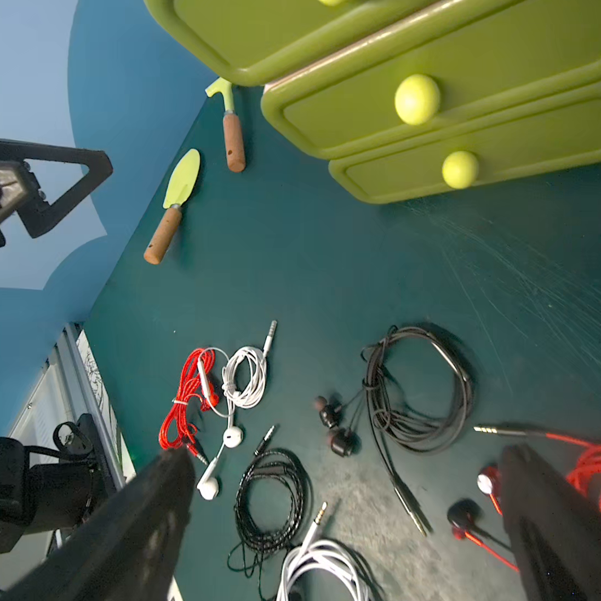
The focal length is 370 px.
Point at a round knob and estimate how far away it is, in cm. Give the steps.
Position in the image: (417, 98)
Edge pixels: (394, 99), (440, 99)
Apparent size = 440 - 394 = 46 px
Physical size ≈ 2.4 cm
Depth = focal length × physical size / apparent size = 370 × 2.4 / 46 = 19.3 cm
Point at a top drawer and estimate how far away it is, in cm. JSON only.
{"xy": [234, 5], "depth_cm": 17.2}
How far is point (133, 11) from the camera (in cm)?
54.6
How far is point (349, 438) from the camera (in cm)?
28.4
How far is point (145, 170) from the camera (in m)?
0.636
